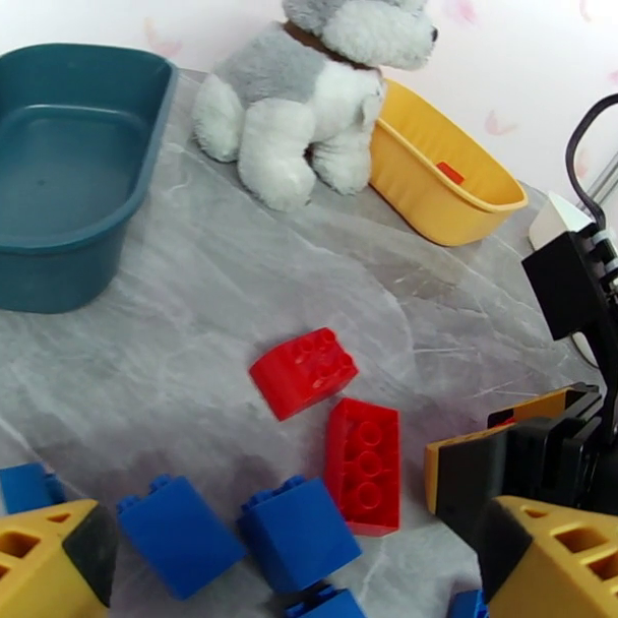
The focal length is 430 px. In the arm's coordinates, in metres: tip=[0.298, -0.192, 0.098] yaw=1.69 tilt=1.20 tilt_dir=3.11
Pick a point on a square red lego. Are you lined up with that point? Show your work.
Square red lego: at (304, 370)
Spot straight below the gripper: (241, 556)
Error right in the image ≈ 0.030 m
Error up in the image ≈ 0.095 m
Image right, in the arm's axes = (cos(yaw), sin(yaw)) = (cos(1.69), sin(1.69)) = (-0.119, 0.993)
Image up, in the arm's axes = (-sin(yaw), cos(yaw)) = (-0.993, -0.119)
Move = error right * image right + error up * image up = 0.030 * (-0.119, 0.993) + 0.095 * (-0.993, -0.119) = (-0.098, 0.018) m
Goal = tip + move = (0.298, -0.192) + (-0.098, 0.018) = (0.200, -0.174) m
Length of the move = sqrt((-0.098)^2 + 0.018^2) = 0.100 m
Lined up (within 0.02 m)? 0.100 >= 0.02, so no
